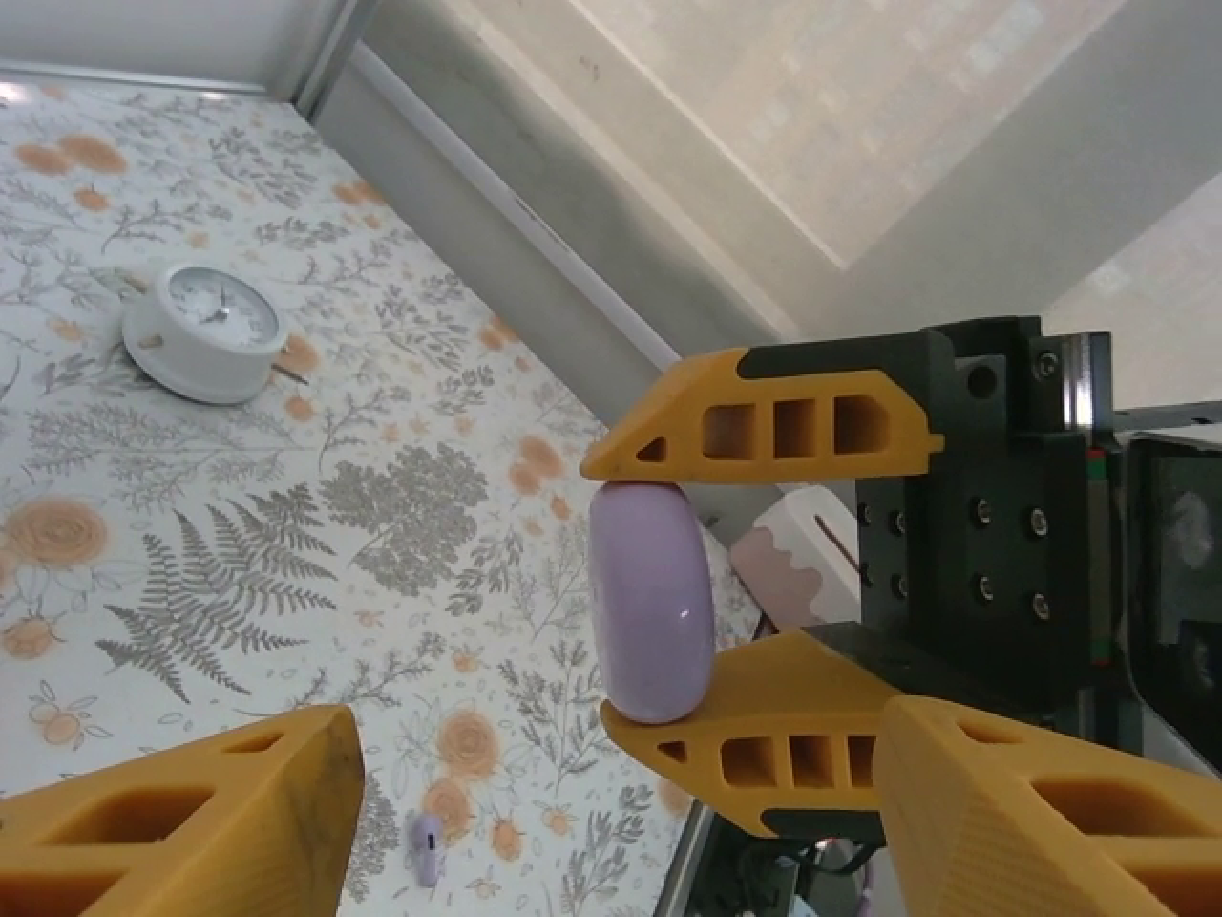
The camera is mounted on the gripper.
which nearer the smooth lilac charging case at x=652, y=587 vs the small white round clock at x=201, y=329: smooth lilac charging case
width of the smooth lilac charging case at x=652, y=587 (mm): 21
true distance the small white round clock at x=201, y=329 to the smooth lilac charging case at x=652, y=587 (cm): 40.0
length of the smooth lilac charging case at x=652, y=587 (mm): 44
